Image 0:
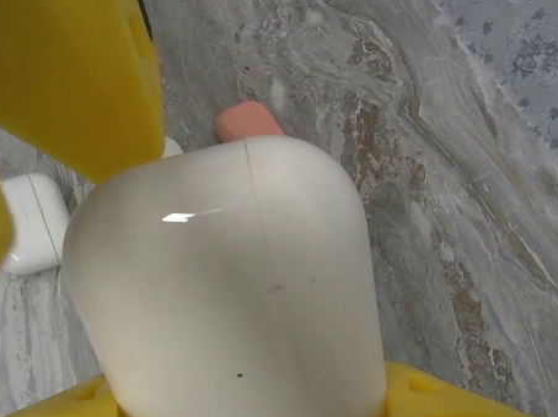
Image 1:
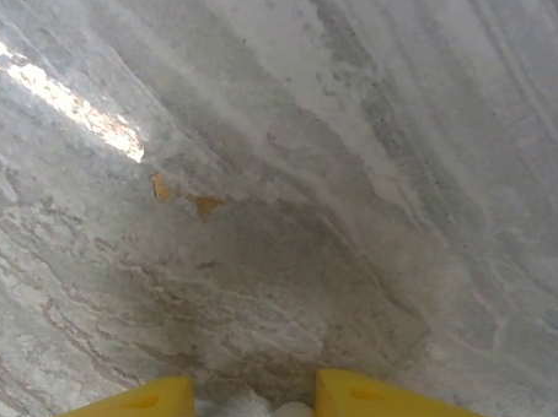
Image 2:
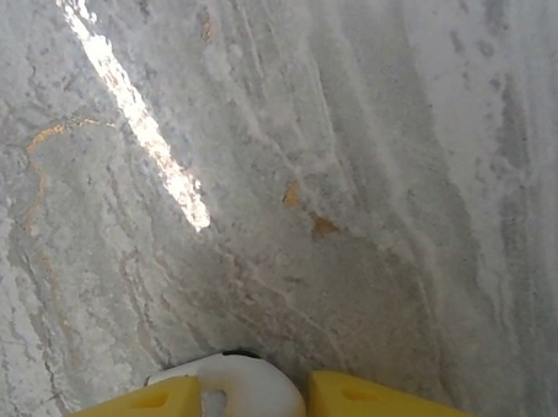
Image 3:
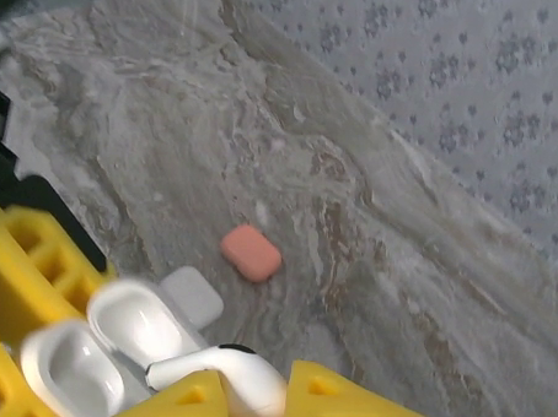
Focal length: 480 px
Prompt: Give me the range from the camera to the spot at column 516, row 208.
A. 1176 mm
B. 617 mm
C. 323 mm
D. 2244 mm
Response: B

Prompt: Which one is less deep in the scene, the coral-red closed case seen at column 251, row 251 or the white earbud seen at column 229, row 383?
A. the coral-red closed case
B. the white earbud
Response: B

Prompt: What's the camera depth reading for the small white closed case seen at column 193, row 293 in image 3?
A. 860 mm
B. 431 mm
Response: B

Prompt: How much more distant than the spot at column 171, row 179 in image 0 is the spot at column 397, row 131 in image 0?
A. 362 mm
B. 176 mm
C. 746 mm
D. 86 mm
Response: A

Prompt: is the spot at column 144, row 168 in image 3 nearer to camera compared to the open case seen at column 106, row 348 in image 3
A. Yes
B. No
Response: B

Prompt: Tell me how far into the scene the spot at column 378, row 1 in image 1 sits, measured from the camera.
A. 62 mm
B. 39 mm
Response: A

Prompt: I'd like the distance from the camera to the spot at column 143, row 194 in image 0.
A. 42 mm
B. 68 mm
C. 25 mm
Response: B

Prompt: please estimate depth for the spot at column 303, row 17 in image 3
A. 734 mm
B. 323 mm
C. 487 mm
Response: A

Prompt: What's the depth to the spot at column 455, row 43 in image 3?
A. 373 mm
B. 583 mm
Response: B

